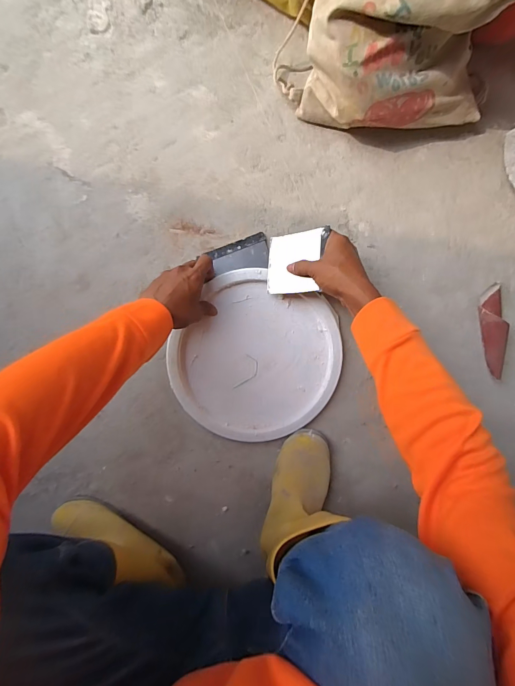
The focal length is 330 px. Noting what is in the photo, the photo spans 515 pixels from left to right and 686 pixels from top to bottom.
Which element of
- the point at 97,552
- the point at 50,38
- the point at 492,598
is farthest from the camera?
the point at 50,38

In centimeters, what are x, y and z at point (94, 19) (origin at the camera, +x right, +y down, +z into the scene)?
(-25.1, -49.7, 51.0)

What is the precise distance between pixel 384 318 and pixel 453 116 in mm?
393

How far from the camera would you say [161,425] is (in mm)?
586

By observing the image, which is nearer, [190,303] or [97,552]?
[97,552]

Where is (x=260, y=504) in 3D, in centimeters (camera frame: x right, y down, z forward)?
(0.6, 30.3, 62.1)

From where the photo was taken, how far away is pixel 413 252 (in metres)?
0.60

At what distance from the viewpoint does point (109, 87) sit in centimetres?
52.4

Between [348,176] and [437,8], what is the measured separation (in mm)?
221

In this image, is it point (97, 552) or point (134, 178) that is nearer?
point (97, 552)

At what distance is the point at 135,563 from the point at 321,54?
0.78 m

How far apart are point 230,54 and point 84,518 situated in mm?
792

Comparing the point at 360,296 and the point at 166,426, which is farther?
the point at 166,426

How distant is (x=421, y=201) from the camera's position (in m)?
0.59

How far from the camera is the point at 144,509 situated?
23.62 inches

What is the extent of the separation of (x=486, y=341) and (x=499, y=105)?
0.41m

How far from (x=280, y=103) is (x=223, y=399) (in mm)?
510

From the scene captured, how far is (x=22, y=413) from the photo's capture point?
0.860 feet

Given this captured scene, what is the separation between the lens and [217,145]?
1.794 ft

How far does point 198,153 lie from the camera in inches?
21.48

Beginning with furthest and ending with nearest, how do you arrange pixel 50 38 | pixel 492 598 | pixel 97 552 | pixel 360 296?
pixel 50 38 → pixel 360 296 → pixel 97 552 → pixel 492 598

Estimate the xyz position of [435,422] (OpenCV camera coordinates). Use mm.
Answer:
(197, 88, 368)

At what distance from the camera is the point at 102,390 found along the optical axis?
0.34 m
